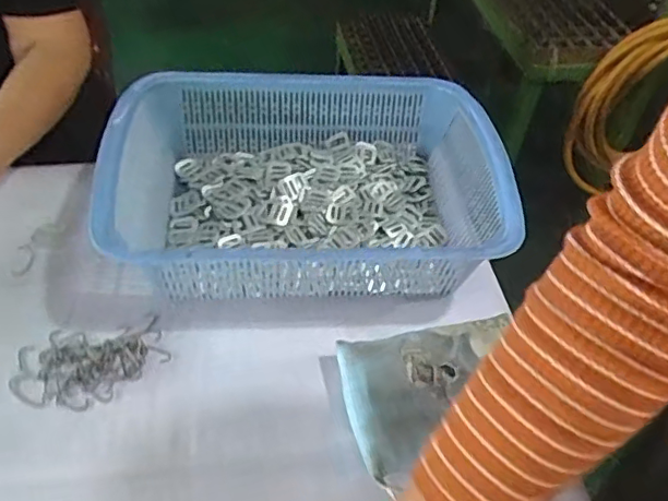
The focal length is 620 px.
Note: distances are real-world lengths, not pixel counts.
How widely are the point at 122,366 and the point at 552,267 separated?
0.359 metres

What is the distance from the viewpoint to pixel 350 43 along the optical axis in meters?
1.811

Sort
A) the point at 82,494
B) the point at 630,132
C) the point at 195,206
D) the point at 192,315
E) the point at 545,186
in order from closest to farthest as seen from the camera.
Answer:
the point at 82,494
the point at 192,315
the point at 195,206
the point at 630,132
the point at 545,186

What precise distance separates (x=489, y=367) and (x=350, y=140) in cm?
42.3

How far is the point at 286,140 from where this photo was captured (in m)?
0.687

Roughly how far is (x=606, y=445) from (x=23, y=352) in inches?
17.68

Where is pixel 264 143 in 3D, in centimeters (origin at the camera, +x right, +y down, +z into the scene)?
(-7.7, -11.9, 68.5)

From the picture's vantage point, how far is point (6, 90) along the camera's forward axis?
66.3 cm

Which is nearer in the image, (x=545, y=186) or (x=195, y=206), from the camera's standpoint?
(x=195, y=206)

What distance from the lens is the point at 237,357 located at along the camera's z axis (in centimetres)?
52.7

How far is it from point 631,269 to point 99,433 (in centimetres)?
39.3

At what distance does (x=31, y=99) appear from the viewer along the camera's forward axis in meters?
0.695

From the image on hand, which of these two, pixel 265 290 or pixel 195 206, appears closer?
pixel 265 290

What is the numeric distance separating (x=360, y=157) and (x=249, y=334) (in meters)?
0.247

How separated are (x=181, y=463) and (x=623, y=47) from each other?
1098mm

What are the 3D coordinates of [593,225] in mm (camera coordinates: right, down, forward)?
(128, -12, 300)

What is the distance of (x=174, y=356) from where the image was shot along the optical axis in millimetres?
523

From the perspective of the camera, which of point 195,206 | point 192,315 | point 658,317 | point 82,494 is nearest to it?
point 658,317

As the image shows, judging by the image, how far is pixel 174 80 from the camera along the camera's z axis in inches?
24.73

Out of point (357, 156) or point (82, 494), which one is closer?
point (82, 494)

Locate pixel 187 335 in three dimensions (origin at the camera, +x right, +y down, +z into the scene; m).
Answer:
(-0.127, 0.073, 0.536)

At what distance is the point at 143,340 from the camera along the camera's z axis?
0.529 metres

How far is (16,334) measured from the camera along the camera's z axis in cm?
52.8
